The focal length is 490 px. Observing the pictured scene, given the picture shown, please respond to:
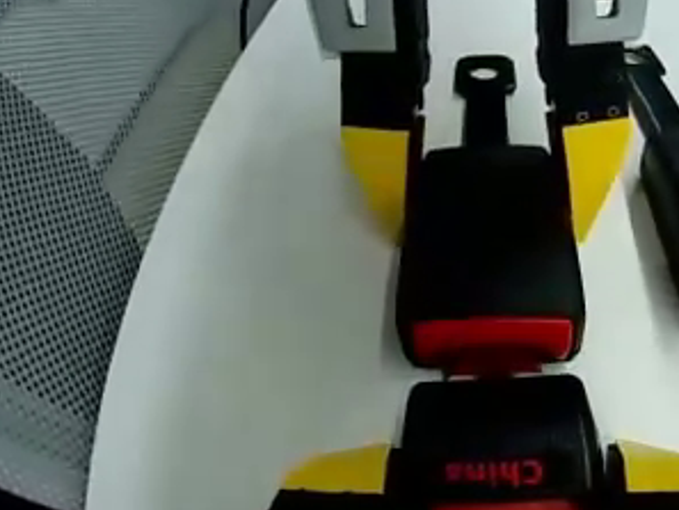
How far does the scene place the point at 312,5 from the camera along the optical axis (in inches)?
4.78

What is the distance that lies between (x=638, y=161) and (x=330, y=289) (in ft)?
0.414

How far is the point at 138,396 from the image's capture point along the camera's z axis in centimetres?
16.2

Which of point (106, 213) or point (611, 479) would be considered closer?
point (611, 479)

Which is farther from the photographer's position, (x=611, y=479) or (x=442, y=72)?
(x=442, y=72)

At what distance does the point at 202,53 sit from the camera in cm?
27.7

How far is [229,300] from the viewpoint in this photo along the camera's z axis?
0.175 meters

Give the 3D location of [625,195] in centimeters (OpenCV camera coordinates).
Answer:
(10.2, -2.2, 15.2)

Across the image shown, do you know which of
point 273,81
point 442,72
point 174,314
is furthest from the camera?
point 273,81

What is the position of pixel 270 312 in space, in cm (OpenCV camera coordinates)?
(-2.4, 1.9, 16.7)

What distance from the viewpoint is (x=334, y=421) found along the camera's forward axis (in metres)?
0.140

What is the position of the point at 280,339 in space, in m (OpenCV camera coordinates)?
(-0.021, 0.028, 0.160)

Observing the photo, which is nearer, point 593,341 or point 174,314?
point 593,341

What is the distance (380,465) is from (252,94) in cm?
20.3

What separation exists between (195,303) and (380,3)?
4.79 inches

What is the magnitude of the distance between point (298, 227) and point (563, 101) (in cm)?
10.6

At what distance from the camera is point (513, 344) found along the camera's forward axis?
0.119 metres

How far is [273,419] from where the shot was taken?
14.5 centimetres

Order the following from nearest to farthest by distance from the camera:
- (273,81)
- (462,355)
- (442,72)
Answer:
(462,355), (442,72), (273,81)

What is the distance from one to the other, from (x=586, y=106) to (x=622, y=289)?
0.199 feet

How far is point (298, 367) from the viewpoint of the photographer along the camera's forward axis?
0.153 meters

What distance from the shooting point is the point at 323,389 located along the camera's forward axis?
0.479 feet

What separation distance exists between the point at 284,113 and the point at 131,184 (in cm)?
8.6
